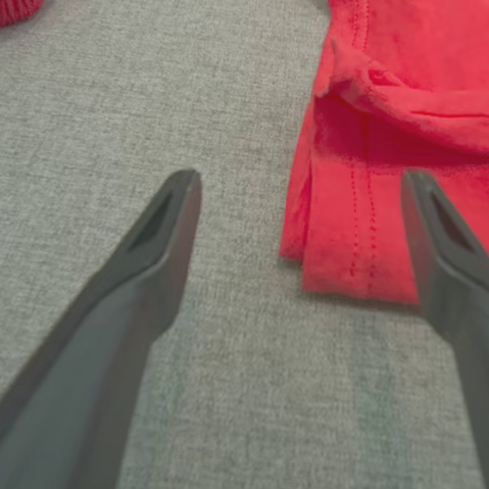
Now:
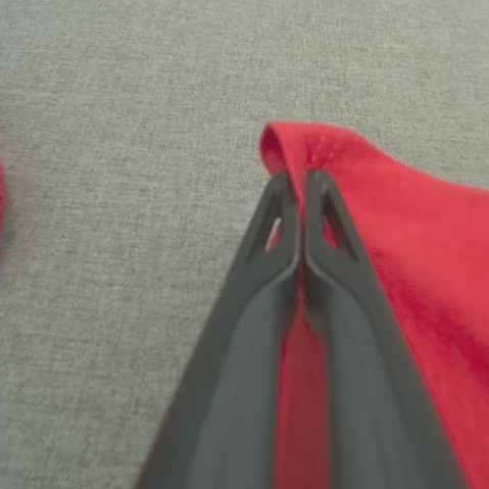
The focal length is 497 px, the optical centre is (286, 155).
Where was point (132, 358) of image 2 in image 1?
[131, 66]
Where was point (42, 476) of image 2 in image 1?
[63, 115]
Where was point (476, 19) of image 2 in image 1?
out of view
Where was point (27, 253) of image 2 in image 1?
[62, 12]
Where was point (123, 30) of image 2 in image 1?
out of view
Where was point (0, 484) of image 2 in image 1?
[34, 117]
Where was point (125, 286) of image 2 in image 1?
[130, 31]
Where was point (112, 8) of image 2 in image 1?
out of view
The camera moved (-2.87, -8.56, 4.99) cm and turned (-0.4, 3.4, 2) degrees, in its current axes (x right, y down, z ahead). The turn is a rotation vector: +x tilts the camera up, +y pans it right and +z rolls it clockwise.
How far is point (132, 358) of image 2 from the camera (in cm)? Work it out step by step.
In image 1: (131, 66)
Lens distortion: small
With the camera's turn undone = (131, 66) rotated by (0.4, -3.4, -2) degrees = (95, 67)
Parallax in y = 67 - 358 = -291 px
Pixels from centre = 67 - 155 = -88 px
Depth = (focal length · move down - pixels from centre · move ahead) / parallax = (497 · (-8.56) - (-88) · 4.99) / (-291) = (-4254.32 - (-439.12)) / (-291) = -3815.2 / (-291) = 13.1 cm
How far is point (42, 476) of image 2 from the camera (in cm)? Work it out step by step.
In image 1: (63, 115)
Lens distortion: too large to triangulate
Estimated depth ≈ 11.1 cm
